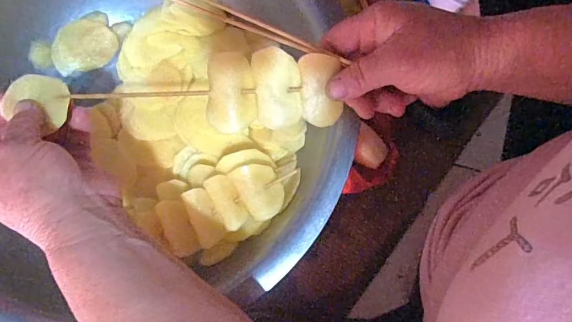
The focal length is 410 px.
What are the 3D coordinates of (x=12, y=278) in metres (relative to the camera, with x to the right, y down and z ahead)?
(-0.228, 0.098, 0.334)

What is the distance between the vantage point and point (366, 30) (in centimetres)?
29.8

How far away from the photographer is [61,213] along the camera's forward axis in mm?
249

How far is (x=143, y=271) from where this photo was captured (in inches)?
9.63

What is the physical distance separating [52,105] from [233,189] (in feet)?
0.541

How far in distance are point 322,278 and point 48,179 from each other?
1.554 ft

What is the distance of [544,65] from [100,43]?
1.412 feet

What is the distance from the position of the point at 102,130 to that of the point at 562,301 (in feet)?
1.382

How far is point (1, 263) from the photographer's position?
0.340 metres

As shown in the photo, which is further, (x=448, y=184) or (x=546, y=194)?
(x=448, y=184)

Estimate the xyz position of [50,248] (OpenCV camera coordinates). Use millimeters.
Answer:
(-143, 53, 243)

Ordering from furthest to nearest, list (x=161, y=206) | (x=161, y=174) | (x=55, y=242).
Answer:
(x=161, y=174) > (x=161, y=206) > (x=55, y=242)

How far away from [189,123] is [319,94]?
17.2 cm

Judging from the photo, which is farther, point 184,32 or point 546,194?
point 184,32

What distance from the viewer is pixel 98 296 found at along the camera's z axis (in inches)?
9.16

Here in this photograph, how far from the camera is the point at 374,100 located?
310 mm

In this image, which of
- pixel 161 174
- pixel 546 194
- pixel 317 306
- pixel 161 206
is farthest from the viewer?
pixel 317 306

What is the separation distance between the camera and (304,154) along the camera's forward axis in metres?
0.413

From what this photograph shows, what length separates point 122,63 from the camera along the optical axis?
18.01 inches

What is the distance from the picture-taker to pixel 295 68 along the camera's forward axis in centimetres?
31.4

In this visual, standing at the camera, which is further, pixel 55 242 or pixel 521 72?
pixel 521 72

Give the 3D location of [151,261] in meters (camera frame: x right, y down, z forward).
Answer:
(-0.085, 0.063, 0.254)

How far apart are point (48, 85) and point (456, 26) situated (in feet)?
0.990
